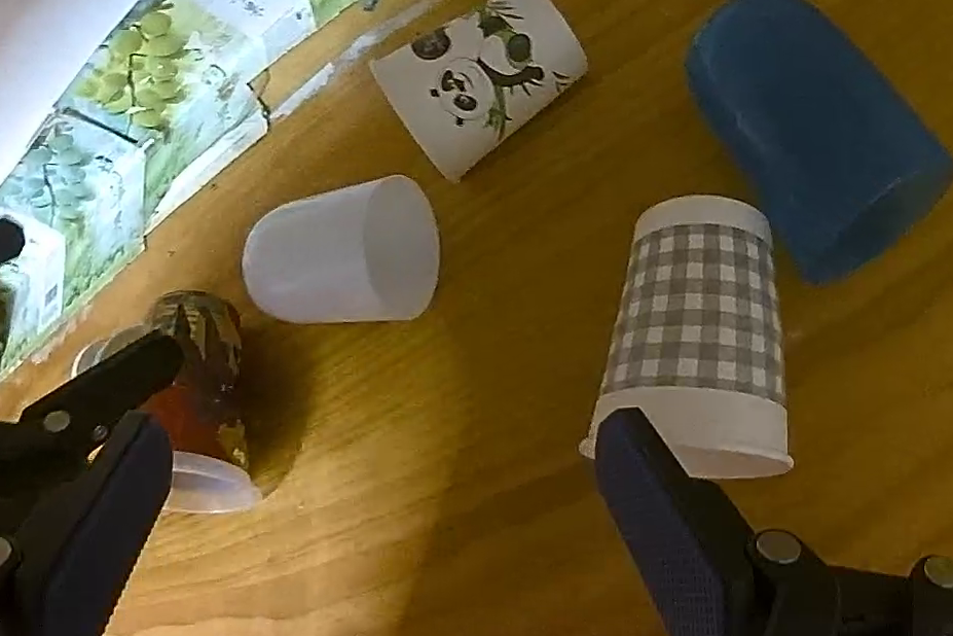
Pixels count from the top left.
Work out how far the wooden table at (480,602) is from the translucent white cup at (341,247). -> 16.8 cm.
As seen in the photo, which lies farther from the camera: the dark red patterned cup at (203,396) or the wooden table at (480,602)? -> The dark red patterned cup.
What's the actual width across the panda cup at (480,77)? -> 5.8 cm.
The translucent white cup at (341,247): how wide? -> 6.3 cm.
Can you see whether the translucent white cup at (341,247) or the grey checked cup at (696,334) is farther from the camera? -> The translucent white cup.
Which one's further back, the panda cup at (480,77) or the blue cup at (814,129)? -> The panda cup.
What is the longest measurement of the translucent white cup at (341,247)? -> 10.2 cm.
